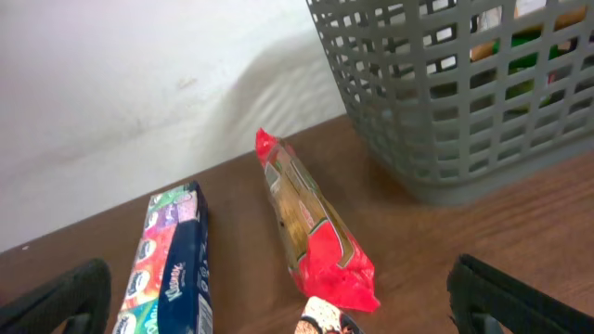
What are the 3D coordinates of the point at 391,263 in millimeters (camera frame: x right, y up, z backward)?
(93, -94, -298)

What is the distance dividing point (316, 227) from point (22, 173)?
1.866ft

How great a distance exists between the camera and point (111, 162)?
1.861 feet

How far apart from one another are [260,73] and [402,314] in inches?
18.38

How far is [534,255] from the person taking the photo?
0.260 meters

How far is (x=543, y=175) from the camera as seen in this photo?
1.085 ft

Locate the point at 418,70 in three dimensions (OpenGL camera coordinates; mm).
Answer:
(93, 75, -230)

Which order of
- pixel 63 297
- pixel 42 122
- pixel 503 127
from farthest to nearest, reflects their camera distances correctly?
pixel 42 122 > pixel 503 127 > pixel 63 297

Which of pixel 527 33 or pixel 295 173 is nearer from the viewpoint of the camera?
pixel 527 33

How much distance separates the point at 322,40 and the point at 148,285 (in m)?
0.339

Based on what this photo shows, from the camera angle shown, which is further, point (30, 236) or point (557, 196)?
point (30, 236)

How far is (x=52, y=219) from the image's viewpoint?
0.582 meters

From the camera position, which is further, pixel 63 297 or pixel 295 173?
pixel 295 173

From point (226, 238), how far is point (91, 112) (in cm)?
34.8

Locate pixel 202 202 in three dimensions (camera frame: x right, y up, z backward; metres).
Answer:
(-0.140, -0.051, -0.444)

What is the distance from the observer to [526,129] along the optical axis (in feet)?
0.919

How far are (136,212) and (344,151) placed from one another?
15.48 inches

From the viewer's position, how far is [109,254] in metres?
0.462

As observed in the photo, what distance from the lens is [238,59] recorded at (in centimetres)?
55.1

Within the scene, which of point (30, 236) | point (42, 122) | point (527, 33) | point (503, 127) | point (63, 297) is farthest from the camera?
point (30, 236)

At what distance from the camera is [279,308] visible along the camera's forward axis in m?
0.291

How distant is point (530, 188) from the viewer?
0.322 metres

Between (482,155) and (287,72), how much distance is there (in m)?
0.395
